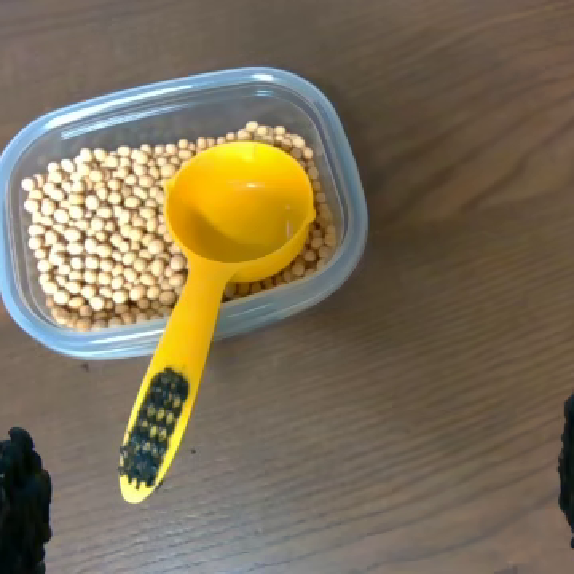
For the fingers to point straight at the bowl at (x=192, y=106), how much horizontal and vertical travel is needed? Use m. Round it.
Left 0.05 meters, then up 0.05 meters.
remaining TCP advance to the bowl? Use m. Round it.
About 0.19 meters.
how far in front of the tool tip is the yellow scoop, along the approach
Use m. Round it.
About 0.17 meters.
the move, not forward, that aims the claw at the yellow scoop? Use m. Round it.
Left 0.02 meters, then up 0.01 meters.
